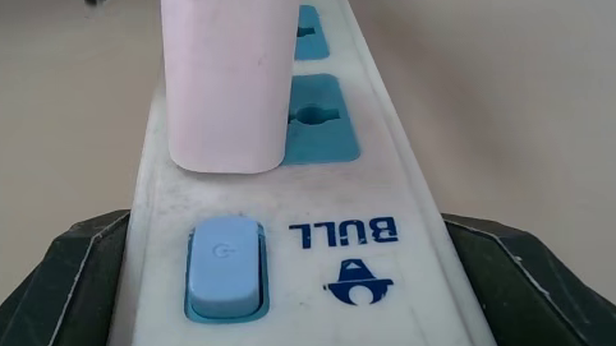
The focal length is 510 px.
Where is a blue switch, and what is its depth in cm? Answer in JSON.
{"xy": [224, 253], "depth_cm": 7.9}
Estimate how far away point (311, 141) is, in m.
0.102
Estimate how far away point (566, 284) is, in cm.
6.6
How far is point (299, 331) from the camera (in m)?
0.073
